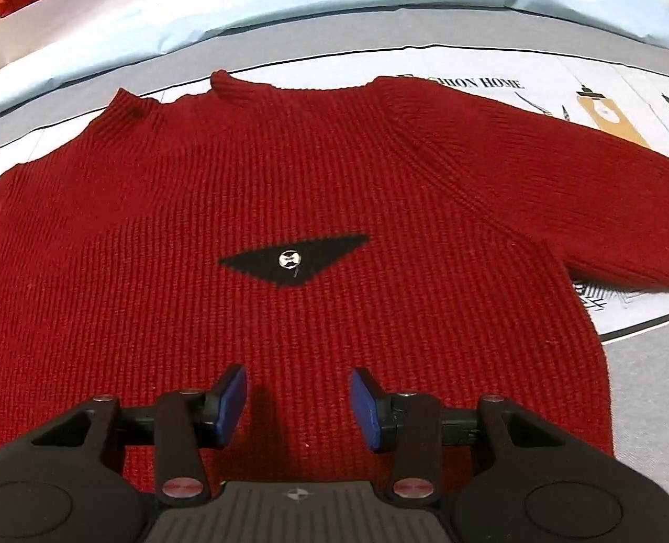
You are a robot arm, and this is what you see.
Operator: Give an estimate of the distance between pixel column 131, row 297 and pixel column 586, row 19. Answer in cm.
Robot: 67.7 cm
Operator: Camera-wise, pixel column 529, row 66 or pixel column 30, row 163, which is closer?
Robot: pixel column 30, row 163
Operator: What's the distance to pixel column 131, row 297 from the camera position in cm?
Robot: 21.1 cm
